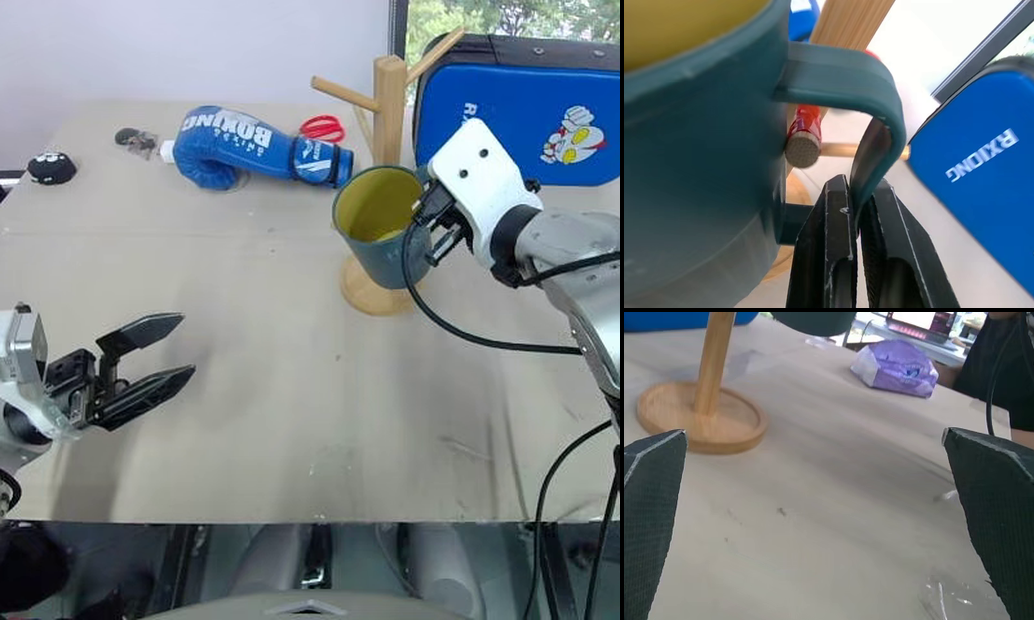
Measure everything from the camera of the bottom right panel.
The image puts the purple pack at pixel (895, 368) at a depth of 574 millimeters.
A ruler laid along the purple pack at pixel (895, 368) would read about 136 millimeters.
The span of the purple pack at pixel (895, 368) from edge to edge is 83 millimeters.
